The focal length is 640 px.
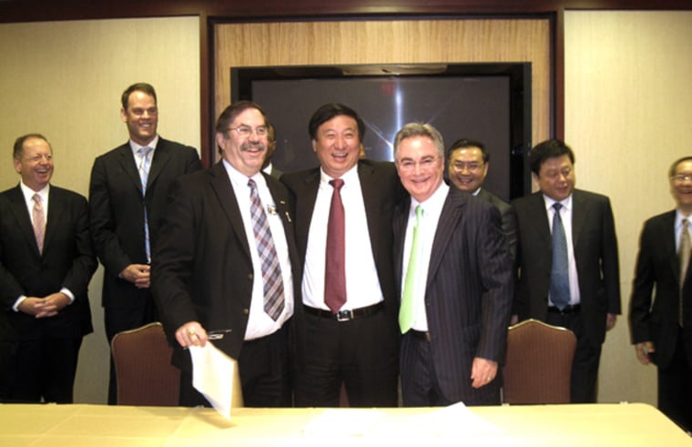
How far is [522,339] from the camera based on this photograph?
8.52ft

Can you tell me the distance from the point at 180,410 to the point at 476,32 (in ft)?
10.2

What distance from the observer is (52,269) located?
3404 millimetres

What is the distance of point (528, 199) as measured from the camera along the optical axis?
3.44 m

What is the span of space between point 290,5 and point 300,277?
7.08ft

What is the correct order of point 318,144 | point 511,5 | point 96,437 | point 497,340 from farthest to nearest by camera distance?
point 511,5
point 318,144
point 497,340
point 96,437

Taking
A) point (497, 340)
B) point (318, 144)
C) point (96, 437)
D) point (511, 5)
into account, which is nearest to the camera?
point (96, 437)

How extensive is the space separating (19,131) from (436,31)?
2.83 metres

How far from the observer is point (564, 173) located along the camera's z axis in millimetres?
3352

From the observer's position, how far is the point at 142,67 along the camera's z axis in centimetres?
413

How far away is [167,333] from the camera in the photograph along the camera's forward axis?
2207mm

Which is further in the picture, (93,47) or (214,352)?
(93,47)

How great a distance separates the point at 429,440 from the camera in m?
1.64

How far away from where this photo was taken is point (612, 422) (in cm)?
176

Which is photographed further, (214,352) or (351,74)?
(351,74)

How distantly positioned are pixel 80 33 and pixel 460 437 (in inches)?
145

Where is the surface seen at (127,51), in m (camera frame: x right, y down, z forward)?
(-1.42, -1.12, 4.14)

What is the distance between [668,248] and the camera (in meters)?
3.16

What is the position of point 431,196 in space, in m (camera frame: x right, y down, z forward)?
(0.33, -0.11, 2.46)

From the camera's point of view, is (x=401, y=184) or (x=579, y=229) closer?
(x=401, y=184)

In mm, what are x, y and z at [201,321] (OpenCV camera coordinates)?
(-542, 369, 2391)

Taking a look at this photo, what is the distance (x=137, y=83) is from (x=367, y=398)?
7.82 feet

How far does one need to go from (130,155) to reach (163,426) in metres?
2.05
